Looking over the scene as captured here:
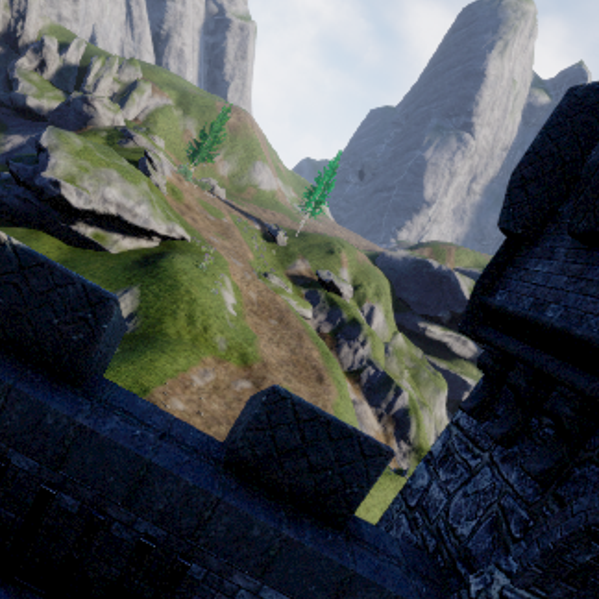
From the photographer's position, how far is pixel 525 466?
5.79 meters

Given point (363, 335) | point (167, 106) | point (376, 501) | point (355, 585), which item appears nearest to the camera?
point (355, 585)

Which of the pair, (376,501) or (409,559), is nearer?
(409,559)

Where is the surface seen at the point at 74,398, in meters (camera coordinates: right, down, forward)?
(-2.10, 0.91, 5.22)

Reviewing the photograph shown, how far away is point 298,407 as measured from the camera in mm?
5571

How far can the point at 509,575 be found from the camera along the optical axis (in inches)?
204

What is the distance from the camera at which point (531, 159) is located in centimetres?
834

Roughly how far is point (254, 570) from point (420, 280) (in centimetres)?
7474

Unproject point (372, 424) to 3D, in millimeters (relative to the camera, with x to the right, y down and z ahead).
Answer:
(6013, 10675, 50341)

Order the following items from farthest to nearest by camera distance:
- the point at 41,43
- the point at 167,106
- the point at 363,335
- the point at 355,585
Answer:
1. the point at 167,106
2. the point at 41,43
3. the point at 363,335
4. the point at 355,585

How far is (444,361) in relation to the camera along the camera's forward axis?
257 feet

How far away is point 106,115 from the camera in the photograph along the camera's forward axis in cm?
6688

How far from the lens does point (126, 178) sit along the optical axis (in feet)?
157

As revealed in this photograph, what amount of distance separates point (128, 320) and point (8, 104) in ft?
161

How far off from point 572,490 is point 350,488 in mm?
1882

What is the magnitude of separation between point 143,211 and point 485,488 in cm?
4397

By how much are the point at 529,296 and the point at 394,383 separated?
4817 cm

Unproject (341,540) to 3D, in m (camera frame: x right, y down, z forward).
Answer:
(0.41, 2.33, 5.54)

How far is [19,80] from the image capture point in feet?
234

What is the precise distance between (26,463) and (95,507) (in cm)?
75

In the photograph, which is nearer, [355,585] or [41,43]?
[355,585]

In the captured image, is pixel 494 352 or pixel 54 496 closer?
pixel 54 496

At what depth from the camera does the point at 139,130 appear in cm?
6696
